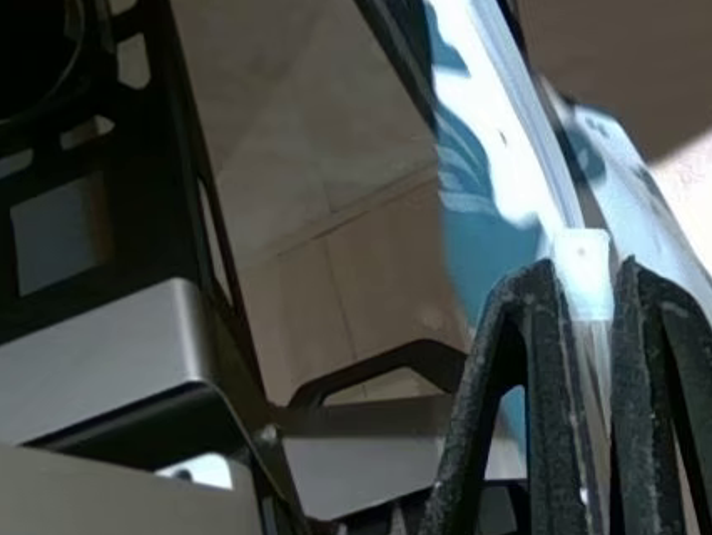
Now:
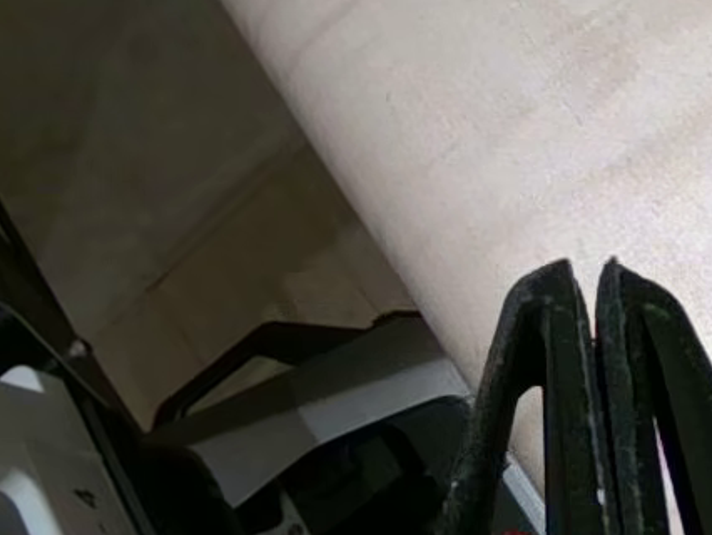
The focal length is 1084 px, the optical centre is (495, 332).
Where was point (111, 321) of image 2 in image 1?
[272, 256]
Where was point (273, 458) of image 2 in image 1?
[398, 479]
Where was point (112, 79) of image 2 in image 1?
[335, 16]
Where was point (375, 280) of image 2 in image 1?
hidden
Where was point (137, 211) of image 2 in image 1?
[324, 156]
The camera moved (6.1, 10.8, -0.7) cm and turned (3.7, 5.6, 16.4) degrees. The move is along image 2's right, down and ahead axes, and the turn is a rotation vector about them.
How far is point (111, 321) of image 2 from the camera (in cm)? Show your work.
Match in image 1: (272, 256)
Lens distortion: small
With the camera's turn undone = (272, 256) rotated by (-3.7, -5.6, -16.4) degrees = (158, 407)
Disparity in y = 407 - 321 = 86 px
Pixels from centre = 407 - 332 = 75 px
Depth = (focal length × move down - pixels from centre × move ahead) / disparity = (1084 × 10.8 - 75 × (-0.7)) / 86 = (11707.2 - (-52.5)) / 86 = 11759.7 / 86 = 136.7 cm
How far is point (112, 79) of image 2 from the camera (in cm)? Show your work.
Match in image 1: (335, 16)
Lens distortion: small
With the camera's turn undone = (335, 16) rotated by (-3.7, -5.6, -16.4) degrees = (155, 157)
Disparity in y = 157 - 79 = 78 px
Pixels from centre = 157 - 332 = -175 px
Depth = (focal length × move down - pixels from centre × move ahead) / disparity = (1084 × 10.8 - (-175) × (-0.7)) / 78 = (11707.2 - 122.5) / 78 = 11584.7 / 78 = 148.5 cm
